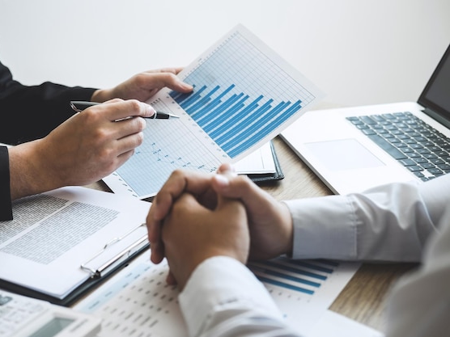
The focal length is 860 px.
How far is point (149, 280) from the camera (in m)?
0.872
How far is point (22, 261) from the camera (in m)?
0.899
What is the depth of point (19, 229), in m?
0.961
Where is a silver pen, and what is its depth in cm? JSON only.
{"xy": [87, 104], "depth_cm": 115.7}
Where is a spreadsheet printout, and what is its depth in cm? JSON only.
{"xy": [217, 112], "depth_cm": 113.0}
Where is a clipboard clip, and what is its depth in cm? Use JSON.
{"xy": [118, 255], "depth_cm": 89.8}
